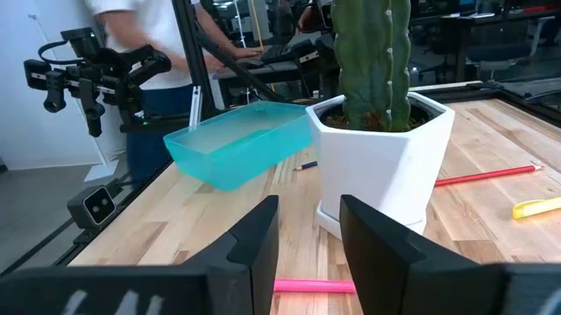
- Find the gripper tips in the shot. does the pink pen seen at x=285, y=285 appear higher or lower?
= lower
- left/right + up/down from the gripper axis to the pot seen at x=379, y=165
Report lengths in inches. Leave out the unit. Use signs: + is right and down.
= 2.8, 1.5
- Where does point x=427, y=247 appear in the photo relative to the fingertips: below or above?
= below
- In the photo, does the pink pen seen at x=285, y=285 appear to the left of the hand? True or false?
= true
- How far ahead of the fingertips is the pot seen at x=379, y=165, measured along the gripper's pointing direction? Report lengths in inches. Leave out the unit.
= 5.2
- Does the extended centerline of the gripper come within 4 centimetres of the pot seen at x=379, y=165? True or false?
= false
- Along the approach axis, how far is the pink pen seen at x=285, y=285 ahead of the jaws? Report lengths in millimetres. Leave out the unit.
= 116
